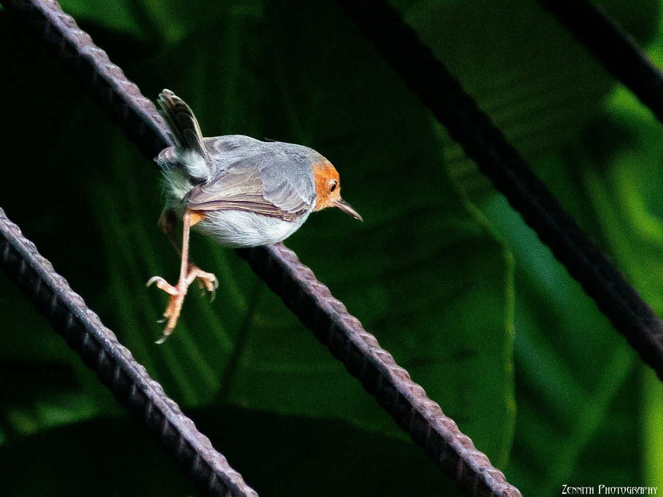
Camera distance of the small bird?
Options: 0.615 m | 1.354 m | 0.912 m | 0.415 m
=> 0.415 m
